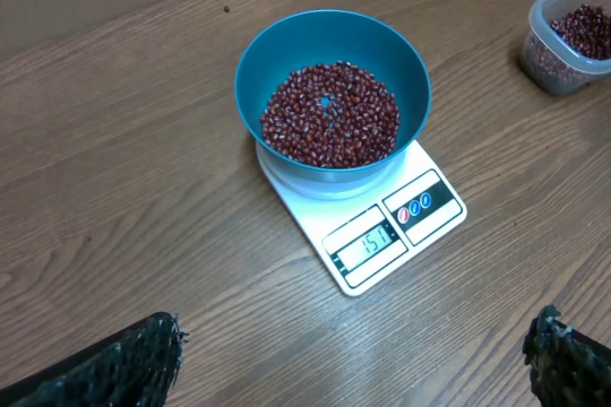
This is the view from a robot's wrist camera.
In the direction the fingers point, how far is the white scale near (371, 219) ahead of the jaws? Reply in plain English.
9.5 inches forward.

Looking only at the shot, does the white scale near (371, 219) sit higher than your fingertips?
Yes.

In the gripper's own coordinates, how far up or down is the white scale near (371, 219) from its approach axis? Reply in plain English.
You'd move 3.8 inches down.

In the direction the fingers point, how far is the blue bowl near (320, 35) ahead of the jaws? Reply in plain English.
12.6 inches forward.

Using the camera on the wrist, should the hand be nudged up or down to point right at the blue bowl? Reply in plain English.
Up from the camera's view.

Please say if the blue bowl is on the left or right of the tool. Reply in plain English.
Left.

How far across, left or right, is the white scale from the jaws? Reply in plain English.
About 0.5 inches right.

